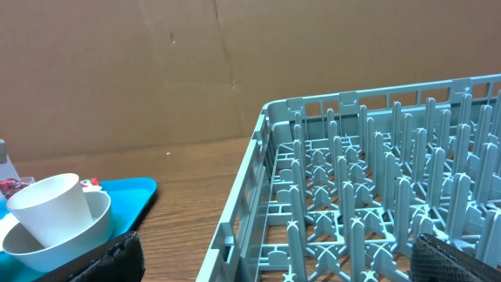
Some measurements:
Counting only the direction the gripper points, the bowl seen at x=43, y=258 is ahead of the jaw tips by 16.3 centimetres.
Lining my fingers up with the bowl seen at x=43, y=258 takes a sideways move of 26.6 centimetres to the left.
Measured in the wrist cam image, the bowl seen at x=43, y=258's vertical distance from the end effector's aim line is 18.1 centimetres down.
